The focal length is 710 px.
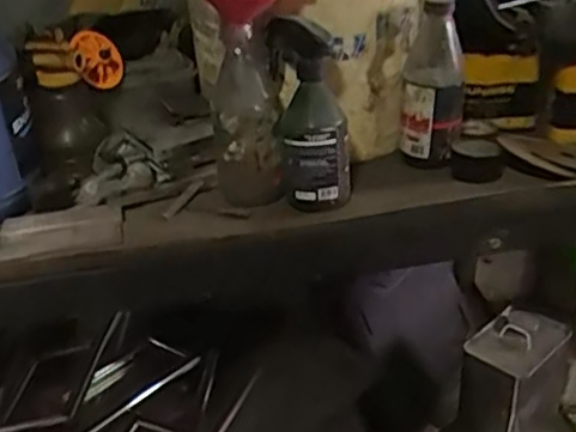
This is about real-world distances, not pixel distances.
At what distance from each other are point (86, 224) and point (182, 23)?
29.3 centimetres

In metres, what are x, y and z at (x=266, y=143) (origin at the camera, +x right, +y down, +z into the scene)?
(-0.020, -0.068, 0.666)

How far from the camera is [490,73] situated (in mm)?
748

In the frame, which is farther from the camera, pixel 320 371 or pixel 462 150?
pixel 320 371

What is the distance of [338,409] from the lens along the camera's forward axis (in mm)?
880

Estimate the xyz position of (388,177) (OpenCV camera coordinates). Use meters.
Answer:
(0.100, -0.038, 0.713)

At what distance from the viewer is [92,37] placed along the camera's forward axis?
747mm

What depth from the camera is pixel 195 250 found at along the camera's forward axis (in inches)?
25.63

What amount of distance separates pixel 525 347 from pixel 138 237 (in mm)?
702

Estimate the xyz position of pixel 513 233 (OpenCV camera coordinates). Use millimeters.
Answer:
(223, 18, 710)

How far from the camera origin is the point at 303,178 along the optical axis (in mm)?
661

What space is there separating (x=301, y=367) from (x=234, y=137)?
35.6cm

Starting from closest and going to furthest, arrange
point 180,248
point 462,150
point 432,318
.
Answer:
point 180,248, point 462,150, point 432,318

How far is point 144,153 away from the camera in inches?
29.39

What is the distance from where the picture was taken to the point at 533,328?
113.7 cm

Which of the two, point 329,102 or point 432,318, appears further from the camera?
point 432,318

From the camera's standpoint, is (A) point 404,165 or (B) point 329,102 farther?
(A) point 404,165

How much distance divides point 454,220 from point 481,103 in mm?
183

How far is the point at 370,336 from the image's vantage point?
3.937ft

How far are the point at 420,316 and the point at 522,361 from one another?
224 mm

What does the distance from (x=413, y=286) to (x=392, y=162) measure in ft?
1.814

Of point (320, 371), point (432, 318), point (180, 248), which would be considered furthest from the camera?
point (432, 318)

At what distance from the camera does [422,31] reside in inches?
28.86
